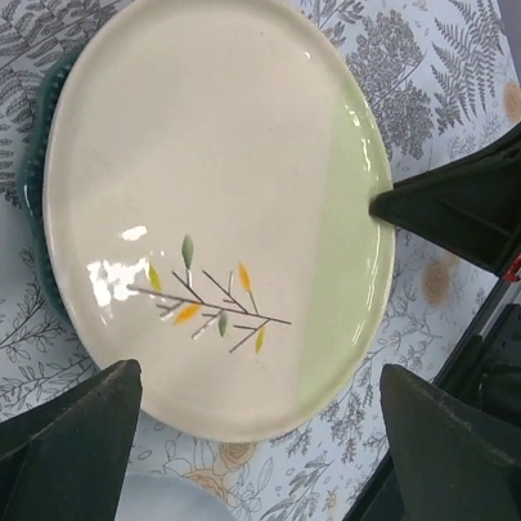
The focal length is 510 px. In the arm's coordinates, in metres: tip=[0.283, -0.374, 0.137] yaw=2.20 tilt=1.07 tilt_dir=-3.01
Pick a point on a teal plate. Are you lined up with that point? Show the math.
Teal plate: pixel (32, 170)
Spot straight below the gripper: (142, 357)
Gap right in the picture ≈ -0.035 m
Gap up in the picture ≈ 0.075 m
Picture right, in the arm's axes = (cos(yaw), sin(yaw)) = (cos(2.20), sin(2.20)) = (-0.589, 0.808)
Picture up, in the arm's axes = (-sin(yaw), cos(yaw)) = (-0.808, -0.589)
Move = gap right · picture right + gap up · picture up = -0.035 · (-0.589, 0.808) + 0.075 · (-0.808, -0.589) = (-0.040, -0.072) m
Goal = tip + move = (0.283, -0.374) + (-0.040, -0.072) = (0.243, -0.446) m
Length of the move = √((-0.040)² + (-0.072)²) = 0.082 m
Lined up (within 0.02 m)? 0.082 ≥ 0.02, so no
